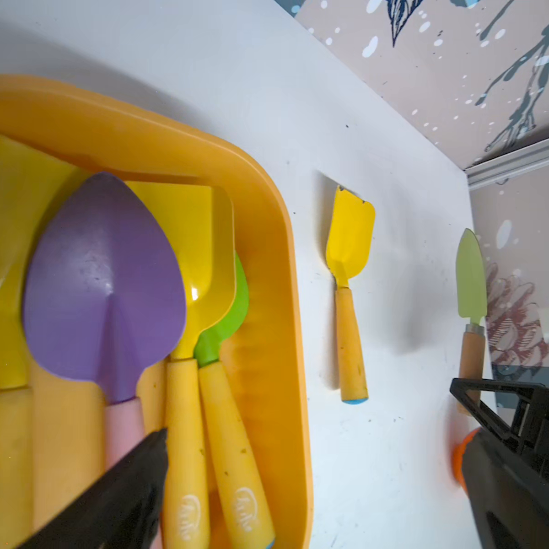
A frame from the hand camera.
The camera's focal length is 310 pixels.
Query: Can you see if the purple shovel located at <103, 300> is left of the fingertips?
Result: yes
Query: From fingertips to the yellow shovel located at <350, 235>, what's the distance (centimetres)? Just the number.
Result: 25
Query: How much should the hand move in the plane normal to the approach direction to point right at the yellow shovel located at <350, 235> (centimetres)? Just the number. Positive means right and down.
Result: 3, 3
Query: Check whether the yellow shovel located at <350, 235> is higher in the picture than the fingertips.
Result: yes
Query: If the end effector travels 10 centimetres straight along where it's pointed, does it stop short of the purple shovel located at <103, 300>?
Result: no
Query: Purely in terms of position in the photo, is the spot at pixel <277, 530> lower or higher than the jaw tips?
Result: lower
